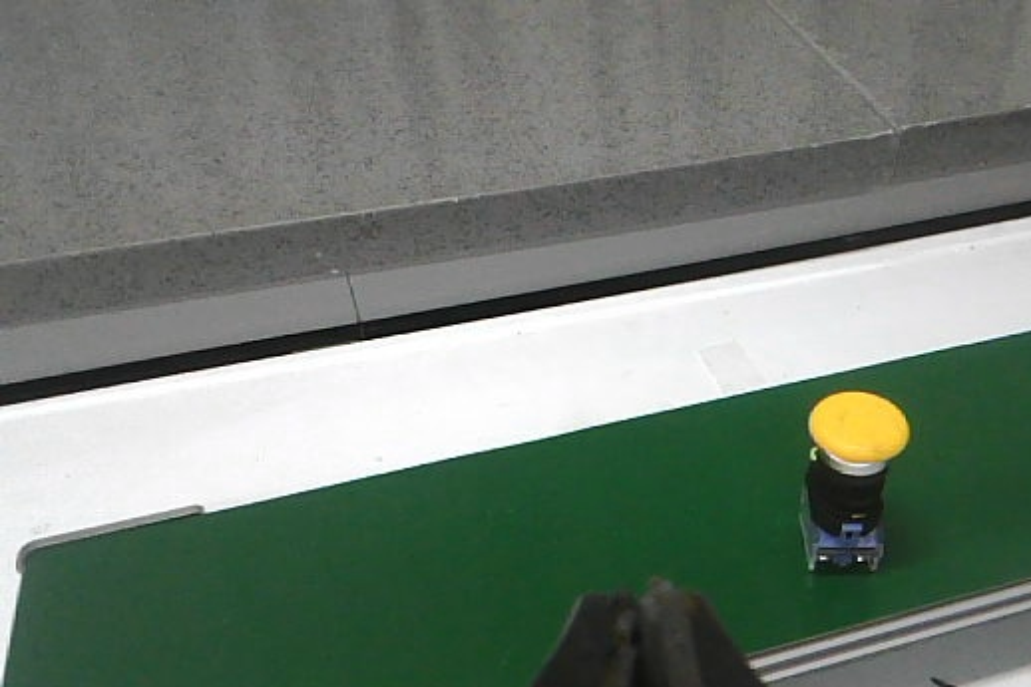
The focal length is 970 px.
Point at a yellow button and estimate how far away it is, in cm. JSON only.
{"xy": [856, 427], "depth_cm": 38.1}
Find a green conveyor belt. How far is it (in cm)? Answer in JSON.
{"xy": [209, 662], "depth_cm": 39.1}
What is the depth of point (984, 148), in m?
0.680
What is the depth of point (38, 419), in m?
0.595
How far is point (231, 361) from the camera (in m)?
0.639
